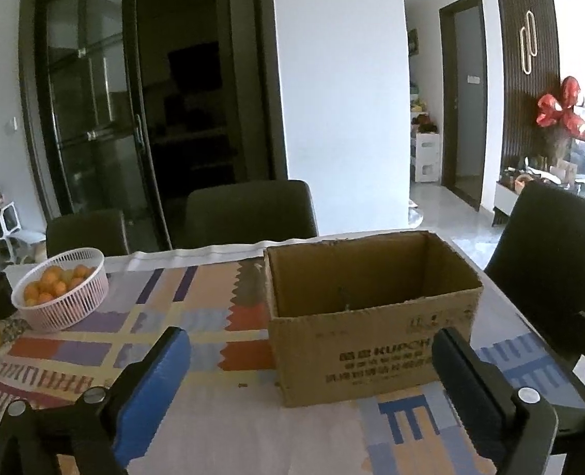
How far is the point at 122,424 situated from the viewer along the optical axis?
64 mm

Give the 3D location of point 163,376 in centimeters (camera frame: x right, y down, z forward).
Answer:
(-4.3, 4.5, 9.0)

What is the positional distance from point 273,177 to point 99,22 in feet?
4.519

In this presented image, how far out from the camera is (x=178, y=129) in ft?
5.183

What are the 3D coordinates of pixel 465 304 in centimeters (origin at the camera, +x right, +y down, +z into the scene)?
(18.2, 7.1, 29.5)

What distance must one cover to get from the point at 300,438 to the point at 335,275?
22.2cm

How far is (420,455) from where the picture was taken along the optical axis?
26.6cm

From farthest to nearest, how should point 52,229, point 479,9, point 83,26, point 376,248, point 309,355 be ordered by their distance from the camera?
point 479,9 → point 83,26 → point 52,229 → point 376,248 → point 309,355

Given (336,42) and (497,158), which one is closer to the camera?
(336,42)

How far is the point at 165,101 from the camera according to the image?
150.5 cm

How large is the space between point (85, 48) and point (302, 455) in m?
2.029

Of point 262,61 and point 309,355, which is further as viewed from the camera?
point 262,61

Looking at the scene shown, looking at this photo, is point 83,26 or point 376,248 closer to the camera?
point 376,248

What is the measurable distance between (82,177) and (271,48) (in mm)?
1335

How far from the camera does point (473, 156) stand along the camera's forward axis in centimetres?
292.9

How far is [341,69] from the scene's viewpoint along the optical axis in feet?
4.193

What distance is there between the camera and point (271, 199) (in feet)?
2.902

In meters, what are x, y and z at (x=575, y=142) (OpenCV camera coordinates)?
(2.472, -0.859, 1.868)

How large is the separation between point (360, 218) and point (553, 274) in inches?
41.29

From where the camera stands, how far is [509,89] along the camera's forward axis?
188.1 cm

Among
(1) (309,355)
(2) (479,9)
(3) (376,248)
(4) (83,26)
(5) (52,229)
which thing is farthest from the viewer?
(2) (479,9)

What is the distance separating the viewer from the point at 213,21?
135.9 centimetres

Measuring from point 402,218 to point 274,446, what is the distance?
146.2 cm
